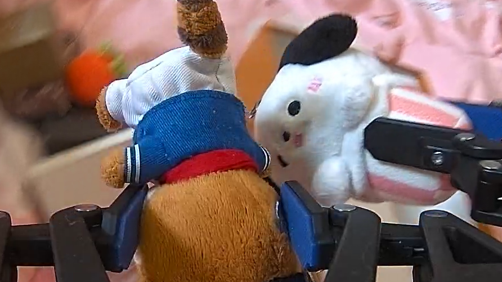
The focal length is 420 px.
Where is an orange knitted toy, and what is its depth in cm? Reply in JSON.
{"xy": [90, 77], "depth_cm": 31.7}
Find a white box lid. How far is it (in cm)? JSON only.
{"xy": [83, 170], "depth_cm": 28.1}
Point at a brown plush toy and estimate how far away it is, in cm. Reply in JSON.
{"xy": [206, 220], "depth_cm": 12.6}
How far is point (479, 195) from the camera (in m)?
0.117
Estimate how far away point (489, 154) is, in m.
0.125
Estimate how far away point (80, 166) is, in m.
0.280
